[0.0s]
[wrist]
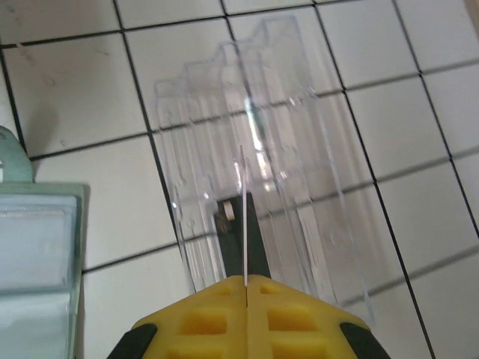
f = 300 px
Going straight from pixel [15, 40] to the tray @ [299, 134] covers 0.263m.
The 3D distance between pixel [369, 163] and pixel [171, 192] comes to 0.198m.
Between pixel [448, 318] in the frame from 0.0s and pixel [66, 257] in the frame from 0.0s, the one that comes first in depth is pixel [66, 257] in the frame from 0.0s.
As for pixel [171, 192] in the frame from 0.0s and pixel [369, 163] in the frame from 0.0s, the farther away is pixel [369, 163] in the frame from 0.0s.
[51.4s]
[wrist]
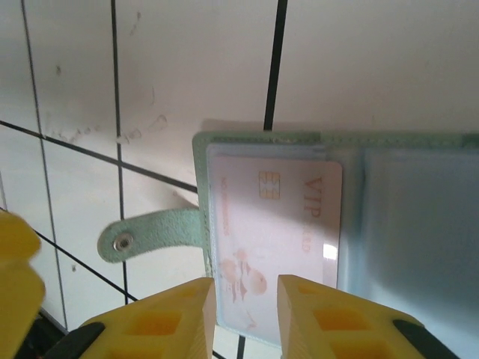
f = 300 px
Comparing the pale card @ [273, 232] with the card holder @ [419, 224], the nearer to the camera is the card holder.
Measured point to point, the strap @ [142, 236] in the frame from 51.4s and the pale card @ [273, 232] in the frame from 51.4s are 0.070m apart.
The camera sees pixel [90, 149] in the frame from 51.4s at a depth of 0.199m.
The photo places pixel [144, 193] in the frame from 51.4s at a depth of 0.178m.
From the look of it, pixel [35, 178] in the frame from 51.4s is 0.258m from the camera.
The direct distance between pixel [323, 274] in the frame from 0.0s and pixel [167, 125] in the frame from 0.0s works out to 0.196m.
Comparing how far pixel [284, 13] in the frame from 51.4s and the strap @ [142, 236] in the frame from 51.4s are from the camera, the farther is the strap @ [142, 236] in the frame from 51.4s.
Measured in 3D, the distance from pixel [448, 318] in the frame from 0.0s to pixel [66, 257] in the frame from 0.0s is 0.356m.
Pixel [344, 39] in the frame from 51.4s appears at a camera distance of 0.099m.
